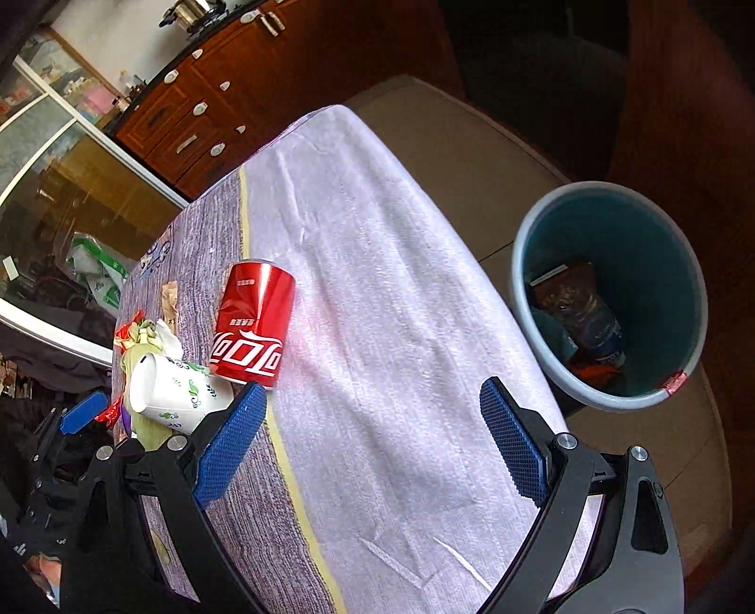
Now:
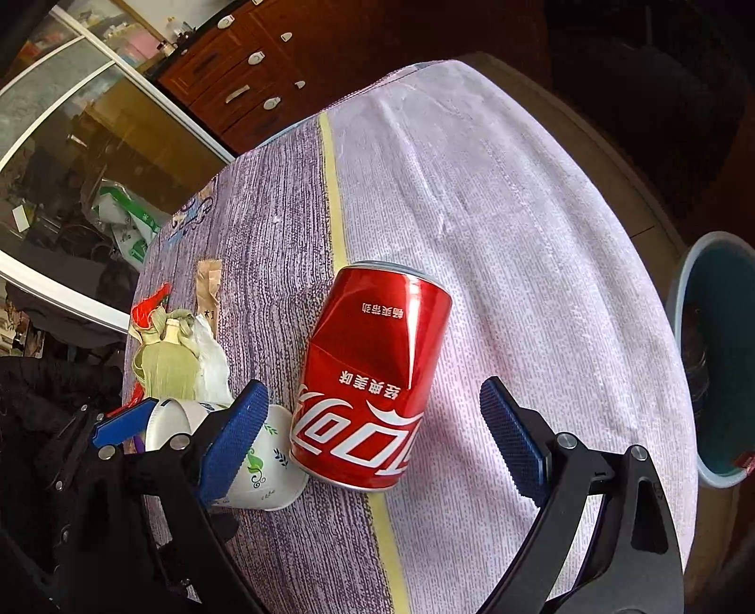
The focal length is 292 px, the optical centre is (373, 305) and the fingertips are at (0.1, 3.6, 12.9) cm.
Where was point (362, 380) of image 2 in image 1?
[239, 321]
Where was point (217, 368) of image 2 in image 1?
[174, 351]
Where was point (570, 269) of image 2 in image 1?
[376, 243]
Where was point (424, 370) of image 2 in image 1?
[270, 311]
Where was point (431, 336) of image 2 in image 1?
[277, 295]
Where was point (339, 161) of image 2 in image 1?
[250, 203]
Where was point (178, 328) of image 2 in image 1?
[146, 333]
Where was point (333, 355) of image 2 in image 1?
[226, 312]
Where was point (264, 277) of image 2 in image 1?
[205, 289]
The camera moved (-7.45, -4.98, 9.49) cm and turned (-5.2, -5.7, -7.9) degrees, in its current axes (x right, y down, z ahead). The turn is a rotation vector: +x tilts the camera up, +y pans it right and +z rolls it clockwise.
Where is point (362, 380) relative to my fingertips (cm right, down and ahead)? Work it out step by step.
In image 1: (239, 321)
Lens distortion: small
Without the rotation = (239, 321) rotated by (5.2, 5.7, 7.9) degrees = (273, 279)
Shift in y = 279 − 380 = -101 px
Pixels from centre = 279 − 305 = -26 px
Depth = (focal length × move down − pixels from centre × move ahead) ÷ shift = (292 × (-4.98) − (-26) × 9.49) ÷ (-101) = (-1454.16 − (-246.74)) ÷ (-101) = -1207.42 ÷ (-101) = 12.0 cm
Right of the camera = (x − centre x) × depth ÷ focal length = (362 − 373) × 12.0 ÷ 292 = -0.5 cm
Down from the camera = (y − centre y) × depth ÷ focal length = (380 − 305) × 12.0 ÷ 292 = 3.1 cm
From the fingertips = (right, down, depth) − fingertips = (-0.5, 3.1, 12.0) − (0.1, 3.6, 12.9) = (-0.6, -0.5, -0.9) cm
If I closed now, would that point be between the fingertips? yes
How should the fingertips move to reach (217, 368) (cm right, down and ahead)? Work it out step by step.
In image 1: (174, 351)
Lens distortion: large, but it has little effect on this depth
Without the rotation = (174, 351) rotated by (5.2, 5.7, 7.9) degrees = (213, 298)
Shift in y = 298 − 368 = -70 px
Pixels from centre = 298 − 305 = -7 px
Depth = (focal length × move down − pixels from centre × move ahead) ÷ shift = (292 × (-4.98) − (-7) × 9.49) ÷ (-70) = (-1454.16 − (-66.43)) ÷ (-70) = -1387.73 ÷ (-70) = 19.8 cm
Right of the camera ≈ -12.0 cm
Down from the camera ≈ 4.8 cm
From the fingertips = (right, down, depth) − fingertips = (-12.0, 4.8, 19.8) − (0.1, 3.6, 12.9) = (-12.1, 1.2, 6.9) cm
If I closed now, would that point be between the fingertips? no
